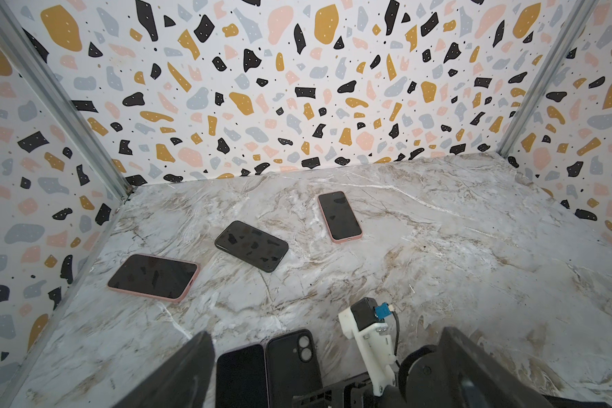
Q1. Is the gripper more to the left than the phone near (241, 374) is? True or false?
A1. false

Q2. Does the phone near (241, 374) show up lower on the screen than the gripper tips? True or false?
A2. true

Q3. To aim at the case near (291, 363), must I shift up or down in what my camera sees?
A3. down

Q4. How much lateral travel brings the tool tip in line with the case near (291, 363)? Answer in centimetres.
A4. 4.9 cm to the left

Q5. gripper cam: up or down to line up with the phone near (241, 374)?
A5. down

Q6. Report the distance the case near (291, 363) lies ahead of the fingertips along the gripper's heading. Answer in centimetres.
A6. 15.8 cm

